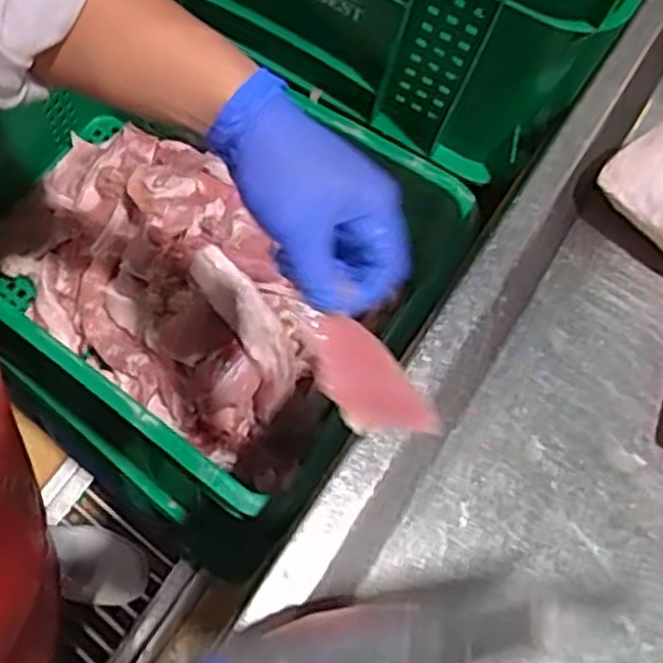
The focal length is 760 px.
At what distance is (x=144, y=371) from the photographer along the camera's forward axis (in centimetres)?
81.8

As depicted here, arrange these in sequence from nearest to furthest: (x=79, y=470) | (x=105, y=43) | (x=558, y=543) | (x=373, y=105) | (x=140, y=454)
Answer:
(x=105, y=43), (x=558, y=543), (x=373, y=105), (x=140, y=454), (x=79, y=470)

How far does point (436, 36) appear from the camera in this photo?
64.0cm

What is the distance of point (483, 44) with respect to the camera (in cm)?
61.5

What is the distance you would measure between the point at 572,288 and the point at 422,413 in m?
0.258

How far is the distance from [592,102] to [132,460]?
22.88 inches

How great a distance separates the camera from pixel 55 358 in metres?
0.631

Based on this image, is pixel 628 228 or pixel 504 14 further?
pixel 628 228

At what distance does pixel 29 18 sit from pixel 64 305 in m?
0.570

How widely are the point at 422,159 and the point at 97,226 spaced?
15.19 inches

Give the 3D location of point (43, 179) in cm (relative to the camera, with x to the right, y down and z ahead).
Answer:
(-37.7, -19.5, 93.9)

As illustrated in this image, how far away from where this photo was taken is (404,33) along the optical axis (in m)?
0.658

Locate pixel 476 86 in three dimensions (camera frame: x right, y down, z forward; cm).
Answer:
(12.3, -21.2, 66.5)

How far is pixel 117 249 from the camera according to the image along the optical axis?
33.24 inches

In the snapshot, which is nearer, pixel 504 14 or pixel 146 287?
pixel 504 14

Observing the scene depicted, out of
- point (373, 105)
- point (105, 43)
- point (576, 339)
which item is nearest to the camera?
point (105, 43)

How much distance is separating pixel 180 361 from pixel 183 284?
7.8cm

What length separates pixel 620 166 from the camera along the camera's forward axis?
1.986 ft

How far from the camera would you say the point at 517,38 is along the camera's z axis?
0.588 metres

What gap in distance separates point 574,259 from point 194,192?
0.375m

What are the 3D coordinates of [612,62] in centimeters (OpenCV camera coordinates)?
(25.3, -24.9, 72.5)

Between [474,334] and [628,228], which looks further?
[628,228]

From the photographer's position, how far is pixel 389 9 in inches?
24.92
